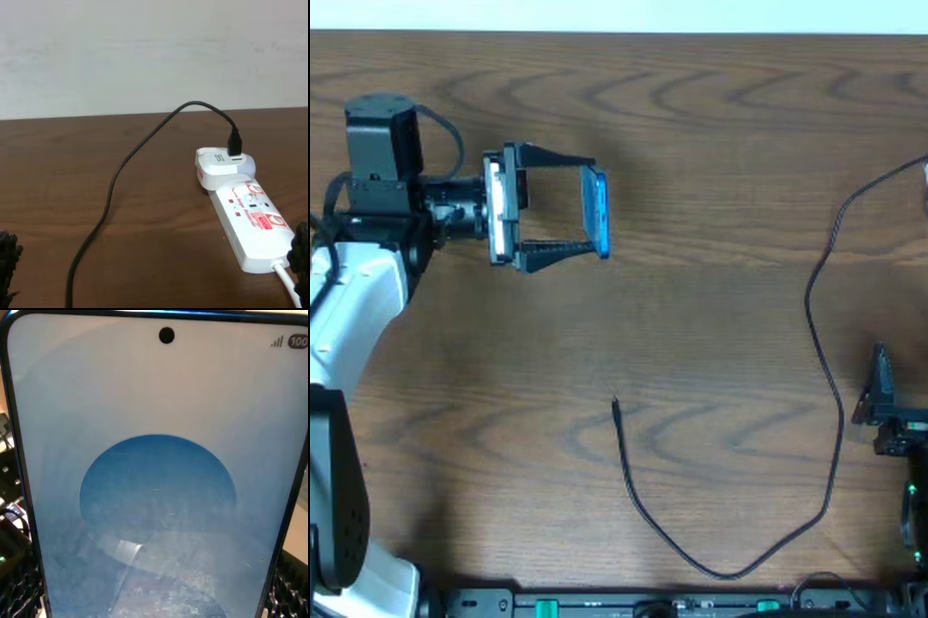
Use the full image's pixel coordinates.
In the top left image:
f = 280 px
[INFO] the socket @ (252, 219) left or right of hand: Right.
